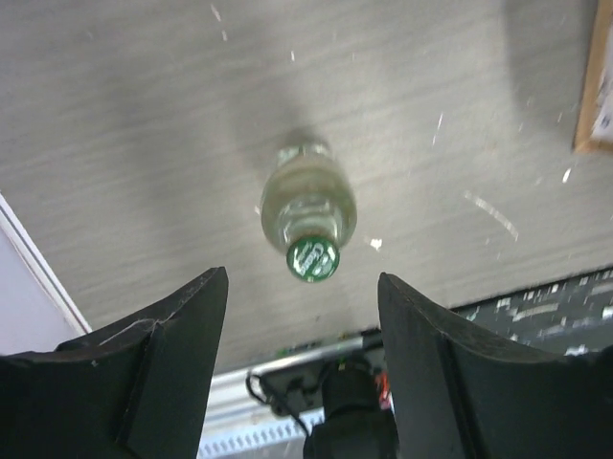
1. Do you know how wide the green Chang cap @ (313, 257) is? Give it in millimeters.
about 27mm
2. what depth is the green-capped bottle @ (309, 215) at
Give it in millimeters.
about 205mm
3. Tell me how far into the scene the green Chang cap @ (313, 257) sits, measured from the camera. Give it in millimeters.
about 190mm
